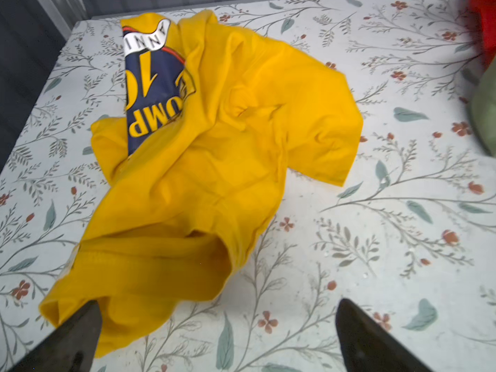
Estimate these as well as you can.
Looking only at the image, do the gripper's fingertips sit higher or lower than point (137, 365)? Higher
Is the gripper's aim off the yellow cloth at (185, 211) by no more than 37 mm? Yep
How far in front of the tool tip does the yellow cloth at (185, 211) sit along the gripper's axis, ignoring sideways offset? Roughly 70 mm
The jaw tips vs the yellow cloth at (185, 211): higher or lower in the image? Lower
